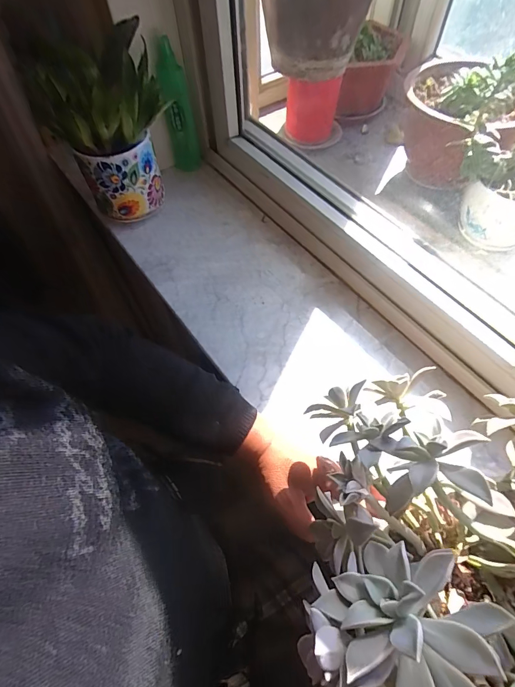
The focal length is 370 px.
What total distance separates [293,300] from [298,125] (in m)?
0.513

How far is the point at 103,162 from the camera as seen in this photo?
587 mm

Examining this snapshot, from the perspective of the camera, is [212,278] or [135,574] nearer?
[135,574]

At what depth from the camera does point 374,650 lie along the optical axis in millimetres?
186

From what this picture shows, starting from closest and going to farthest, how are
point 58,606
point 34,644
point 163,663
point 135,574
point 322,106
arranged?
point 34,644, point 58,606, point 163,663, point 135,574, point 322,106

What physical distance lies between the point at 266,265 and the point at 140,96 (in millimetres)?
302

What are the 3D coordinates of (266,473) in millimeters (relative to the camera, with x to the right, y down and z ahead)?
(10, 132, 362)

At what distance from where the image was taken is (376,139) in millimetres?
855

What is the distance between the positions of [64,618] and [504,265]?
2.525 ft

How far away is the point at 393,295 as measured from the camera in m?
0.551

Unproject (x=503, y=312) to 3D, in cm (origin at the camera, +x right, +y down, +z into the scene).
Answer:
(31.0, -3.8, 45.7)

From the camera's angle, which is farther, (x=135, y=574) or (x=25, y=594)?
(x=135, y=574)

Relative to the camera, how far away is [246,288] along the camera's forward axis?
1.968 feet

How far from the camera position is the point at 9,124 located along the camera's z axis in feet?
2.573

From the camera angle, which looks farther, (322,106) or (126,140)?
(322,106)

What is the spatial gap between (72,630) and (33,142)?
35.79 inches

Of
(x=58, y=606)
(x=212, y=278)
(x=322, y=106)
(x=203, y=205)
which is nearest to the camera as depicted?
(x=58, y=606)

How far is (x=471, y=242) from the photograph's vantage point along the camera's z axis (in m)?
0.649

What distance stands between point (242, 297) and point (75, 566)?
0.433 meters

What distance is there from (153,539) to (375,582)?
0.679 feet

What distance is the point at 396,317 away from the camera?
555 mm

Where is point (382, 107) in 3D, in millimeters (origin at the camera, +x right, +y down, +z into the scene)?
(292, -543, 886)

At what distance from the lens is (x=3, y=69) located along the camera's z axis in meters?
0.697
